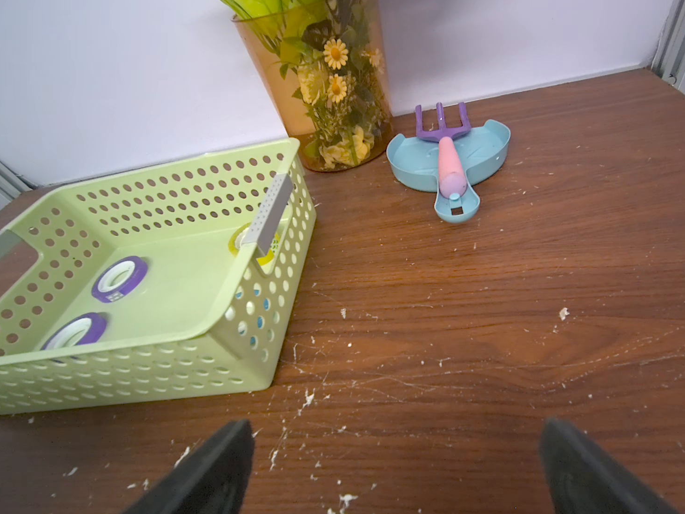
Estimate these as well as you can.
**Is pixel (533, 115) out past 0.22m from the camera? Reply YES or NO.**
YES

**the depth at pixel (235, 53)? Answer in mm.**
about 503mm

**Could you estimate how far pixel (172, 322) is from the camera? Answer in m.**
about 0.328m

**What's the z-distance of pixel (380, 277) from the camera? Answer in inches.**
about 11.2in

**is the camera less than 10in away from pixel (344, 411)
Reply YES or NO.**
YES

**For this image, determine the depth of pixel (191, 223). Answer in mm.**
about 401mm

